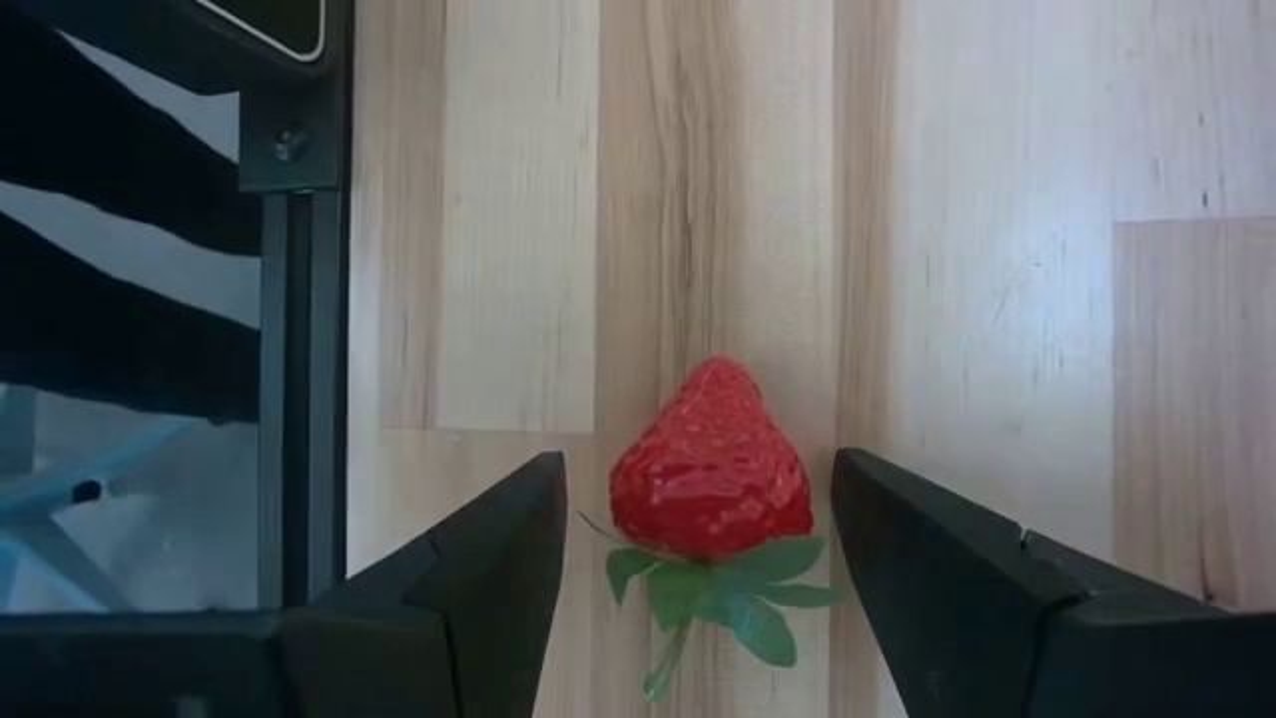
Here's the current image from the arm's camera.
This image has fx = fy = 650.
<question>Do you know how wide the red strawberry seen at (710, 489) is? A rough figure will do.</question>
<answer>The red strawberry seen at (710, 489) is approximately 3 centimeters in width.</answer>
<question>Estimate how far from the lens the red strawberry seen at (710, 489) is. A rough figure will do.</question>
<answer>The red strawberry seen at (710, 489) is at a depth of 9 centimeters.</answer>
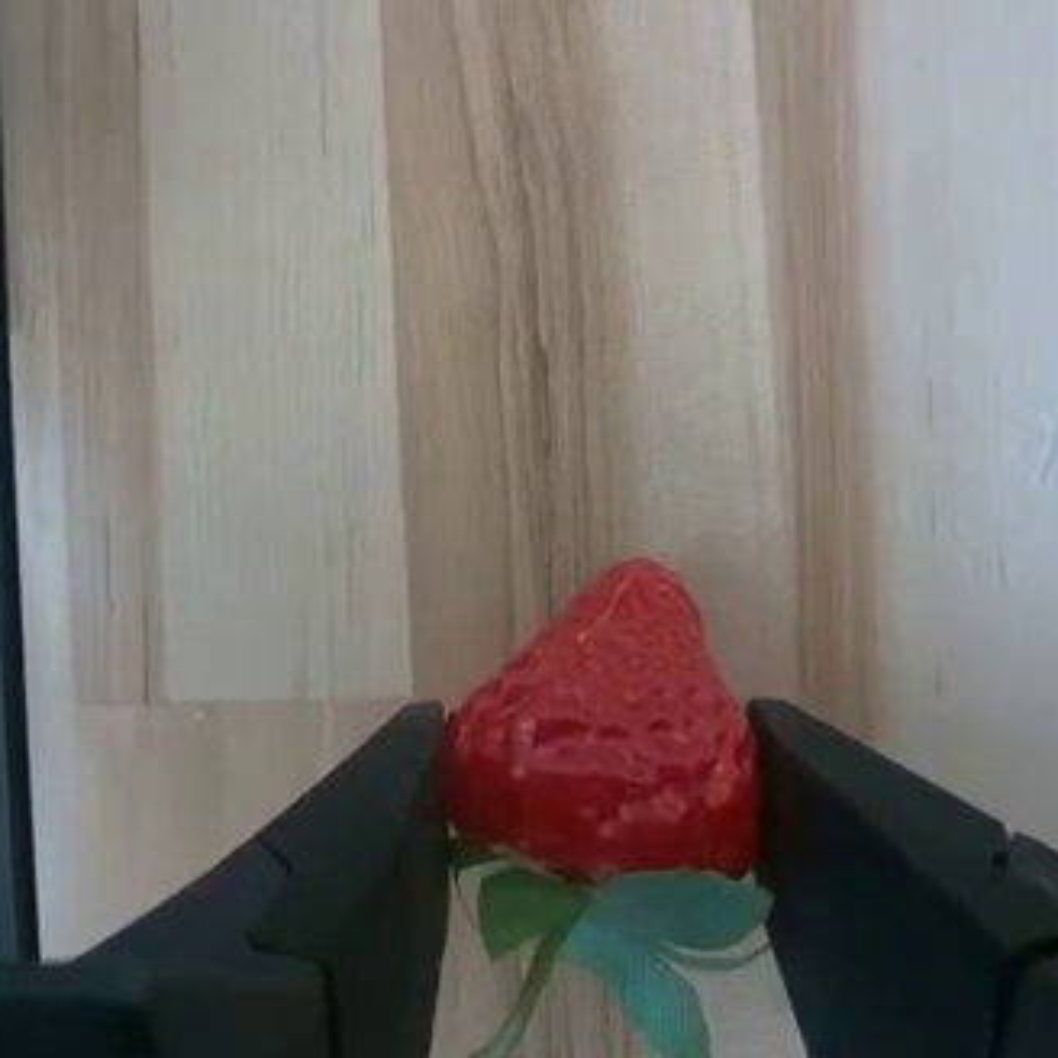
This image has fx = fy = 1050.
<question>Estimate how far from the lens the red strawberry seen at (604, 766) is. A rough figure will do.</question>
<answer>The red strawberry seen at (604, 766) is at a depth of 9 centimeters.</answer>
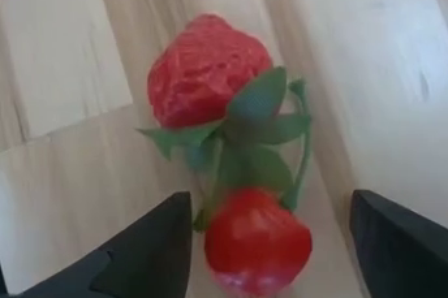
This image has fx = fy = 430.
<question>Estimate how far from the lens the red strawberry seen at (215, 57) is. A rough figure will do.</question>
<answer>The red strawberry seen at (215, 57) is at a depth of 9 centimeters.</answer>
